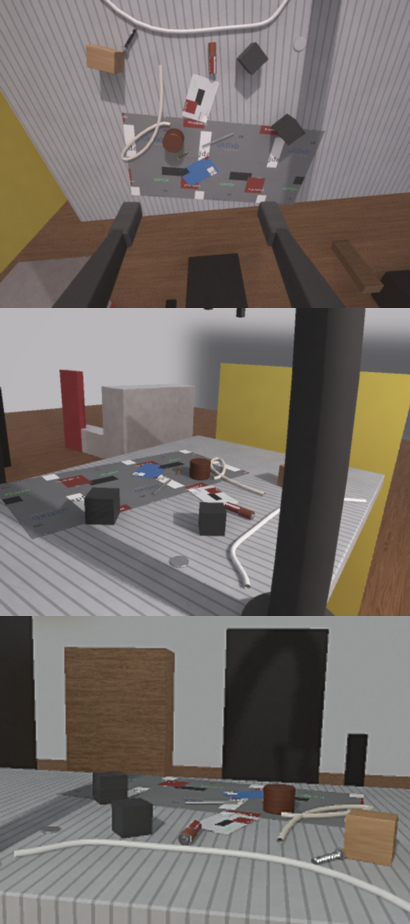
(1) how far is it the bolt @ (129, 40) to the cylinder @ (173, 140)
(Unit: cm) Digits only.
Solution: 19.0
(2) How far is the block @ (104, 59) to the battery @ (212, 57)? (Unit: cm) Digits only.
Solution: 17.8
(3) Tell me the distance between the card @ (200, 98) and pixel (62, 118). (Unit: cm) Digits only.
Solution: 29.6
